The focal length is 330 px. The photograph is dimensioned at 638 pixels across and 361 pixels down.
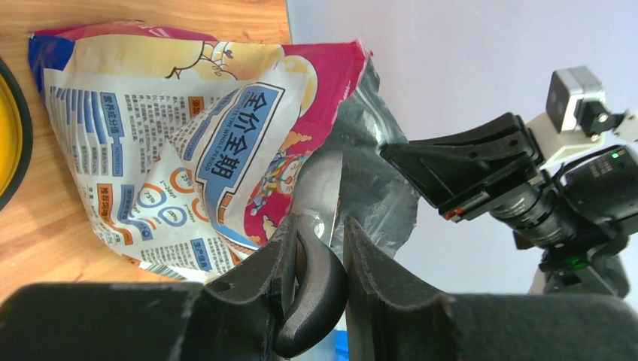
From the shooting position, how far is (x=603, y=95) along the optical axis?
0.766 ft

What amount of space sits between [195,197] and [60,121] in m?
0.130

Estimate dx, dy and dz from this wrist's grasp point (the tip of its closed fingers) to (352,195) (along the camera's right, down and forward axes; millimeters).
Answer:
(31, -5, 205)

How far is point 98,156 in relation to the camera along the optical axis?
0.261m

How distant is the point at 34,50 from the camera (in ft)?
0.939

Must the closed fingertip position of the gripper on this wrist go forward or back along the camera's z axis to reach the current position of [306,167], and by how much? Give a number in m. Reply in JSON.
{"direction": "forward", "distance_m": 0.040}

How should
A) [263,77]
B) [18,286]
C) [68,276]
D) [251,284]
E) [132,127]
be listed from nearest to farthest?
[251,284] < [263,77] < [132,127] < [18,286] < [68,276]

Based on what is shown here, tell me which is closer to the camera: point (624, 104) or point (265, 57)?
point (265, 57)

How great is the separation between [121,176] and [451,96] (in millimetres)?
604

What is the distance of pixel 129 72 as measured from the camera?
235 mm

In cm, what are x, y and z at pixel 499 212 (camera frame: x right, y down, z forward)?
(16.4, 2.7, 30.3)

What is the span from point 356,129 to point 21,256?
0.330m

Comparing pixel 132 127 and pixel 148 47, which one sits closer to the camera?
pixel 148 47

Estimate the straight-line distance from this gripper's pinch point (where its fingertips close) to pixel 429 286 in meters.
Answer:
0.080

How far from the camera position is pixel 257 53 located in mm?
246

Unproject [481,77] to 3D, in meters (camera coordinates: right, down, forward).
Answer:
(0.301, -0.205, 0.622)

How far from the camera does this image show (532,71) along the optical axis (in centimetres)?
58.3

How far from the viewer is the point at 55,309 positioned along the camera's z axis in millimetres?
32

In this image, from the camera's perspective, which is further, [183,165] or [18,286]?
[18,286]

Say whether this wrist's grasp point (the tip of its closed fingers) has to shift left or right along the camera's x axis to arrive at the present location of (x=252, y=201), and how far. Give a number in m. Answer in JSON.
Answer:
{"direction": "left", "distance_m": 0.045}

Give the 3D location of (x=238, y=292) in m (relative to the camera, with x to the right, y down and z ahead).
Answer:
(-0.019, 0.025, 0.073)

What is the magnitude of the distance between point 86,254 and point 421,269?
38.7 centimetres

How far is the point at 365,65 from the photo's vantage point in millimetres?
214

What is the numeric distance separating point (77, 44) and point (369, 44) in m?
0.554

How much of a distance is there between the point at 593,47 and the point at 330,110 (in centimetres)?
57.8

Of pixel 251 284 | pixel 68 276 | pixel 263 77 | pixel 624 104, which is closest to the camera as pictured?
pixel 251 284

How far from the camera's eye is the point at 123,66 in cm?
23.4
